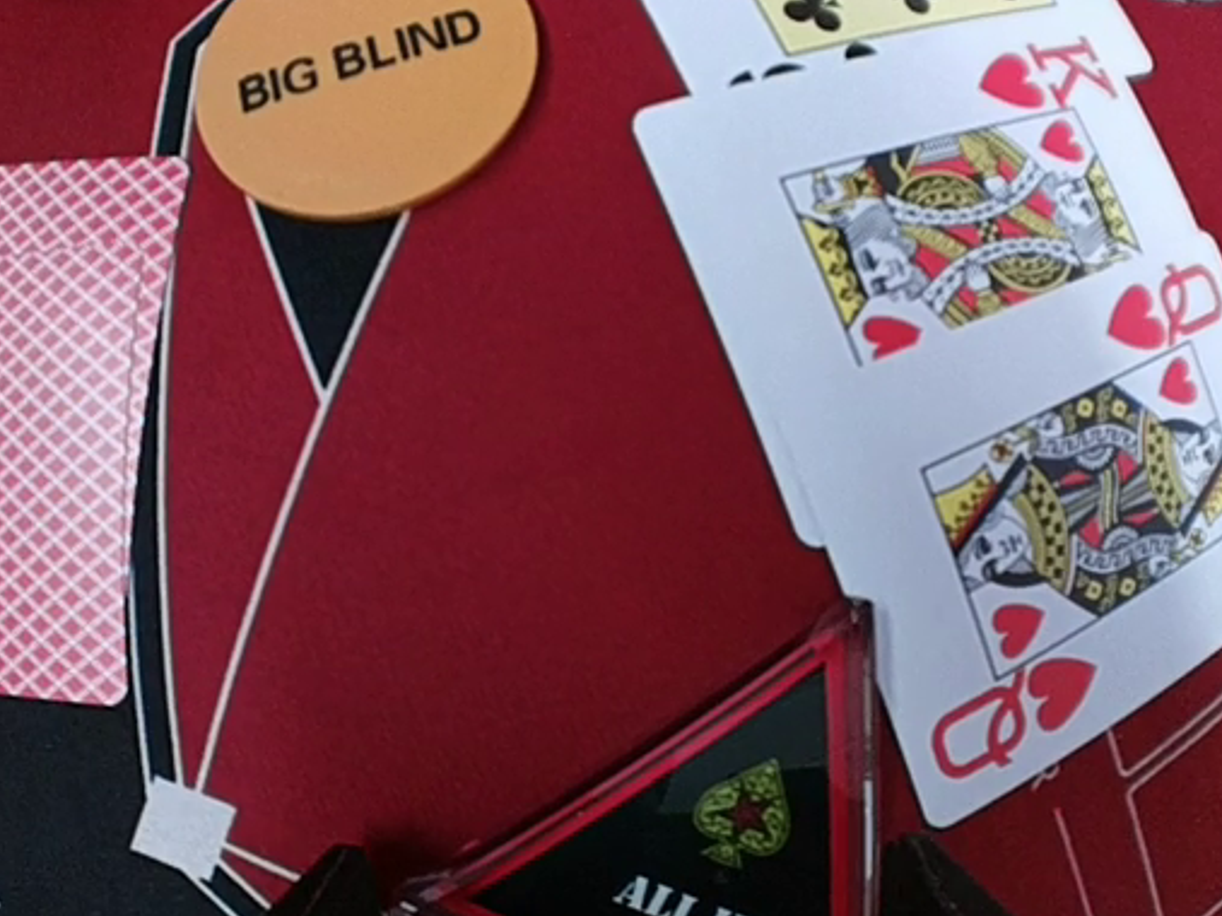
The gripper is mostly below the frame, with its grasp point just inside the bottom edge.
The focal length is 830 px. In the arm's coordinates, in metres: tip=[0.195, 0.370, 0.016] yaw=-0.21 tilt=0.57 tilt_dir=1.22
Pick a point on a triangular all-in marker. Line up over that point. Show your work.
Triangular all-in marker: pixel (697, 897)
Where the gripper would land: (630, 890)
Offset right in the image ≈ 0.008 m
Offset up in the image ≈ -0.001 m
Image right, in the arm's axes = (cos(yaw), sin(yaw)) = (cos(-0.21), sin(-0.21)) = (0.978, -0.208)
Image up, in the arm's axes = (-sin(yaw), cos(yaw)) = (0.208, 0.978)
Move = offset right · image right + offset up · image up = 0.008 · (0.978, -0.208) + (-0.001) · (0.208, 0.978) = (0.008, -0.003) m
New position = tip + move = (0.195, 0.370) + (0.008, -0.003) = (0.203, 0.367) m
Distance to move = √(0.008² + (-0.003)²) = 0.009 m
Already lined up (within 0.02 m)? 0.009 < 0.02, so yes
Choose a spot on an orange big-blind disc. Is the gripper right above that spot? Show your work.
Orange big-blind disc: pixel (369, 66)
Where the gripper would land: (630, 890)
Offset right in the image ≈ -0.034 m
Offset up in the image ≈ 0.107 m
Image right, in the arm's axes = (cos(yaw), sin(yaw)) = (cos(-0.21), sin(-0.21)) = (0.978, -0.208)
Image up, in the arm's axes = (-sin(yaw), cos(yaw)) = (0.208, 0.978)
Move = offset right · image right + offset up · image up = -0.034 · (0.978, -0.208) + 0.107 · (0.208, 0.978) = (-0.011, 0.112) m
New position = tip + move = (0.195, 0.370) + (-0.011, 0.112) = (0.184, 0.482) m
Distance to move = √((-0.011)² + 0.112²) = 0.113 m
Lined up (within 0.02 m)? 0.113 ≥ 0.02, so no
